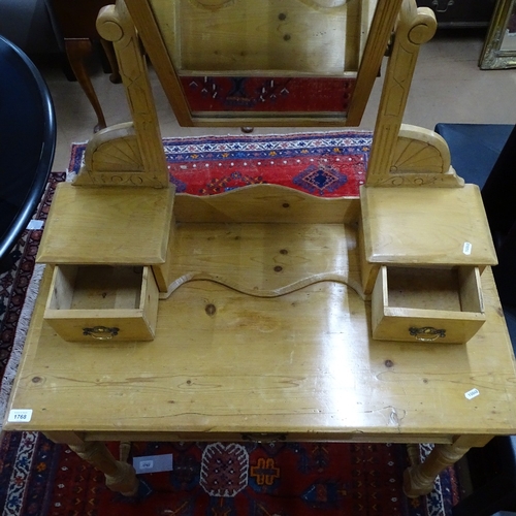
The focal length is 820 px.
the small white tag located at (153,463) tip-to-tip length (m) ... 0.1
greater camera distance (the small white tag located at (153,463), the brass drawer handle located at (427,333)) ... small white tag
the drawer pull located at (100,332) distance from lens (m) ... 1.5
